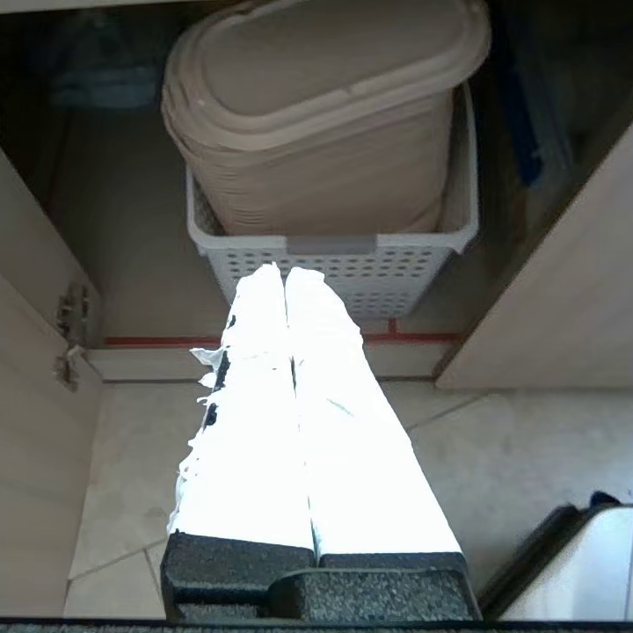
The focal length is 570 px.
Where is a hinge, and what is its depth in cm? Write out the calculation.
Position in the image: (72, 313)
Endpoints: (67, 386), (74, 283)
Apparent span = sqrt((74 - 67)^2 + (386 - 283)^2) = 103 px
Actual span ≈ 11.1 cm
Depth = focal length * actual span / apparent span = 570 * 11.1 / 103 = 61.4 cm
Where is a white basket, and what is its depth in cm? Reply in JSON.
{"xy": [381, 269], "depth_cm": 55.7}
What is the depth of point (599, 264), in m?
0.395
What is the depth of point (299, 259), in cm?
54.5
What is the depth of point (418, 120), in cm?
43.8
